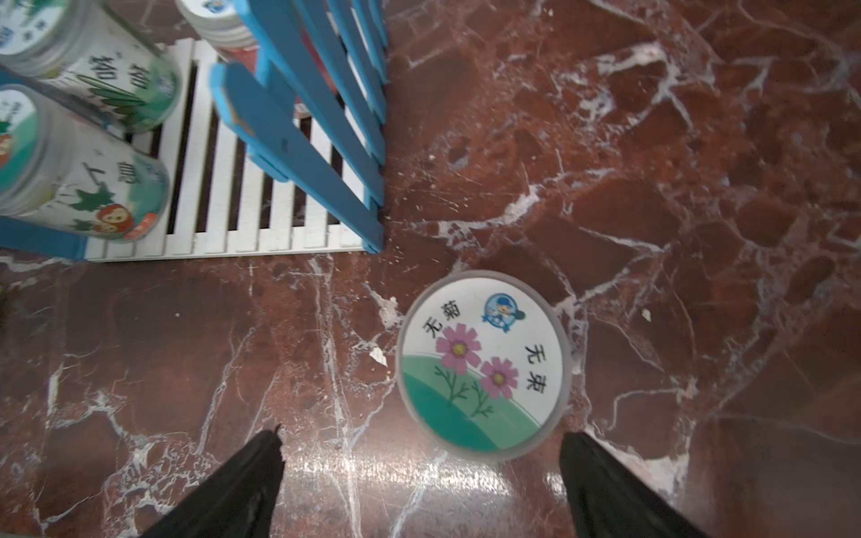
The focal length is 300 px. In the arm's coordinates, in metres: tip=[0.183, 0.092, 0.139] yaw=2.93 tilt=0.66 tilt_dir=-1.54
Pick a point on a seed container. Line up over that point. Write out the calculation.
Seed container: at (483, 362)
Spot straight below the gripper: (442, 403)
Offset right in the image ≈ 0.020 m
Offset up in the image ≈ 0.019 m
Image right, in the arm's axes = (cos(yaw), sin(yaw)) = (cos(2.93), sin(2.93)) = (-0.978, 0.210)
Image up, in the arm's axes = (-sin(yaw), cos(yaw)) = (-0.210, -0.978)
Move = offset right * image right + offset up * image up = 0.020 * (-0.978, 0.210) + 0.019 * (-0.210, -0.978) = (-0.024, -0.014) m
Goal = tip + move = (0.183, 0.092) + (-0.024, -0.014) = (0.159, 0.078) m
Distance to move = sqrt((-0.024)^2 + (-0.014)^2) = 0.028 m
Lined up already (within 0.02 m)? 0.028 >= 0.02, so no
